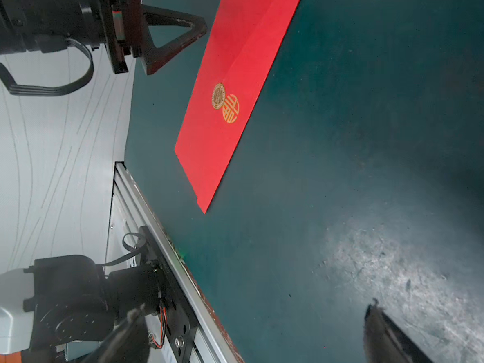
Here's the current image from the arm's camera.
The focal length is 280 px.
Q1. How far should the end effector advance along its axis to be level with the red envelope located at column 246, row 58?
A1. 0.203 m.

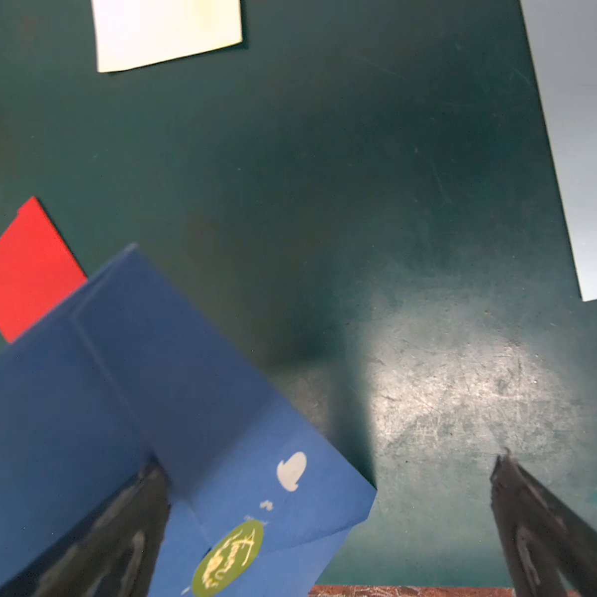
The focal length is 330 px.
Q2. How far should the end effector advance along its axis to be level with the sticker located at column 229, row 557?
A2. 0.010 m.

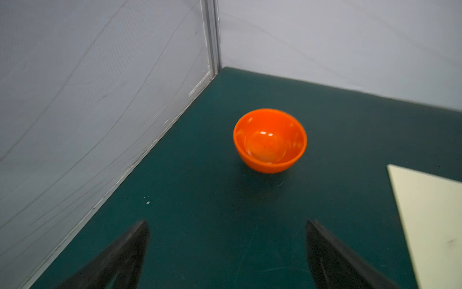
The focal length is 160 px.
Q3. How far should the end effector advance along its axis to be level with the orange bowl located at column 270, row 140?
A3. 0.202 m.

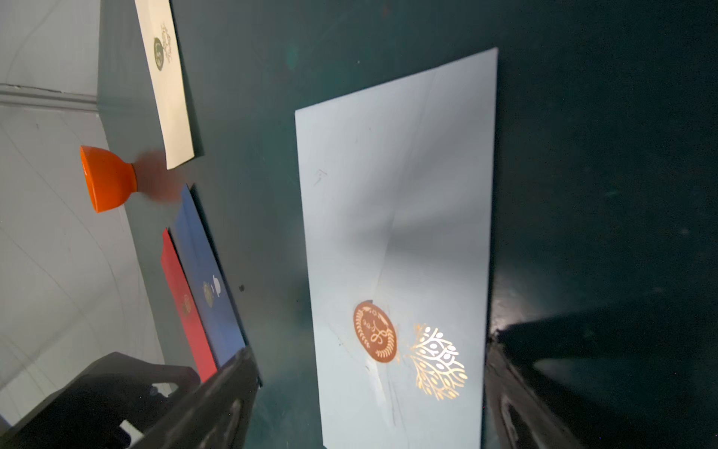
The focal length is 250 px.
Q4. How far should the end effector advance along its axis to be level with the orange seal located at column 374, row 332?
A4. 0.033 m.

